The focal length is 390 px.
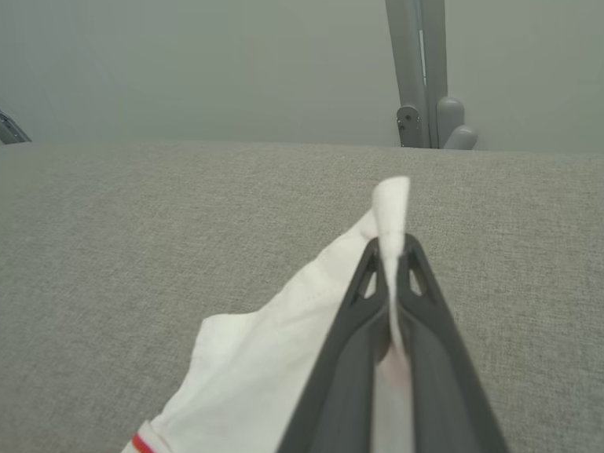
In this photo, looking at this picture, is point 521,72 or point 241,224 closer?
point 241,224

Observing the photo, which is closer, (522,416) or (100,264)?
(522,416)

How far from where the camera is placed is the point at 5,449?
19.5 cm

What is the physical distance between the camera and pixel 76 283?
10.05 inches

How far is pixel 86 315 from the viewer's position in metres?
0.234

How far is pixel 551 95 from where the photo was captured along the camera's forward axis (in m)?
0.419

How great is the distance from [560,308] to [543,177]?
0.293 ft

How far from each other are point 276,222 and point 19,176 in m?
0.280

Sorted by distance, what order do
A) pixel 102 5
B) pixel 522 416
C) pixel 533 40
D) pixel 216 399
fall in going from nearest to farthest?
pixel 522 416, pixel 216 399, pixel 533 40, pixel 102 5

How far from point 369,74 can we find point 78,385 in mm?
458

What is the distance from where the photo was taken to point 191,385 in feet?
0.586

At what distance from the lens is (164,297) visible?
0.224 meters

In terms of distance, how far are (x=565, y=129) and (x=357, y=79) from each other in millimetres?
283

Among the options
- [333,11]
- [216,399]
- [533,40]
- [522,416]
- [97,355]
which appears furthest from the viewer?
[333,11]

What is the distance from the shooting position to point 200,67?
616 mm

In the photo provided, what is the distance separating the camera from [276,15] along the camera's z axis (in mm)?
508

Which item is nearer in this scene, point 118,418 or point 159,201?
point 118,418

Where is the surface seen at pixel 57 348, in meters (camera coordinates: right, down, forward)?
(-0.124, 0.063, 0.224)

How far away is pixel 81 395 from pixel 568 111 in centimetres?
53.1

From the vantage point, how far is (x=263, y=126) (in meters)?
0.649

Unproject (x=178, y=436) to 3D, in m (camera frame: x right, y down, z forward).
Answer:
(-0.048, 0.084, 0.166)

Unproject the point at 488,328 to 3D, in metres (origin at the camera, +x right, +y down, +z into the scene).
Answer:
(0.078, 0.043, 0.152)

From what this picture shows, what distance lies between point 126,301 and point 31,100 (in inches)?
31.35
